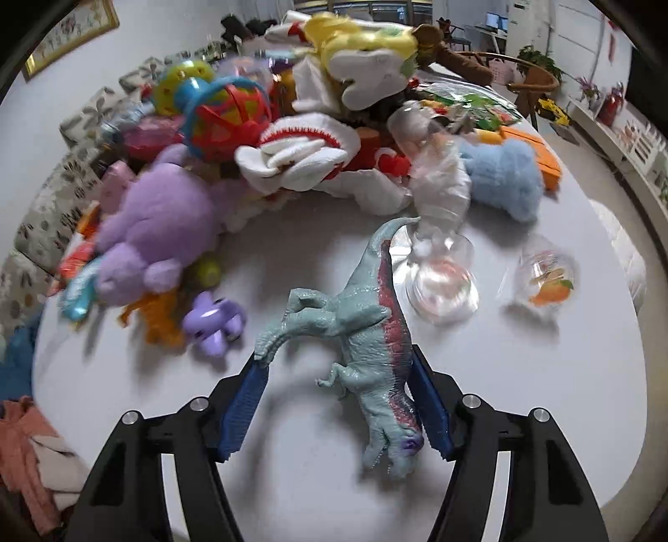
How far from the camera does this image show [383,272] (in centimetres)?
13.2

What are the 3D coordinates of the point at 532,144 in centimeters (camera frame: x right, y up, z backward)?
(21.8, 16.2, -18.7)

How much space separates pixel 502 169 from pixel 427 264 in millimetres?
94

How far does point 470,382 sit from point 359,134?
0.186m

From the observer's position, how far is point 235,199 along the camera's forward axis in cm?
17.1

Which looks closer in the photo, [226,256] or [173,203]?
[173,203]

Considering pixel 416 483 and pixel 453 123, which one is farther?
pixel 453 123

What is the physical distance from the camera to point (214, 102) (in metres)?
0.116

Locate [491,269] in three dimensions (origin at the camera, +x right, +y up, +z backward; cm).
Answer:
(10.8, 1.4, -15.5)

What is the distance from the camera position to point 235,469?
4.60 inches

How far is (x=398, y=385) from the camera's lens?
10.7cm

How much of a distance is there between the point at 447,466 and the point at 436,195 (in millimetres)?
166

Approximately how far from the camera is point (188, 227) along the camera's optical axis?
137 millimetres

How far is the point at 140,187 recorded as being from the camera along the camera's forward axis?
0.122 m

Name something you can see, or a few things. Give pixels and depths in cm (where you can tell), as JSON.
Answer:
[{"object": "orange toy", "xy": [546, 279]}, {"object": "white table", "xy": [542, 395], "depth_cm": 11.1}, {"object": "crumpled clear plastic bottle", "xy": [438, 199]}, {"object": "colourful ball", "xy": [226, 112], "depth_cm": 12.1}, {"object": "purple plush", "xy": [154, 224], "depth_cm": 12.3}, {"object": "blue plush", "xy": [505, 174], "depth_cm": 14.1}]

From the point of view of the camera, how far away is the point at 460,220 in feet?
0.502

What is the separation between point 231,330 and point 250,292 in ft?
0.104
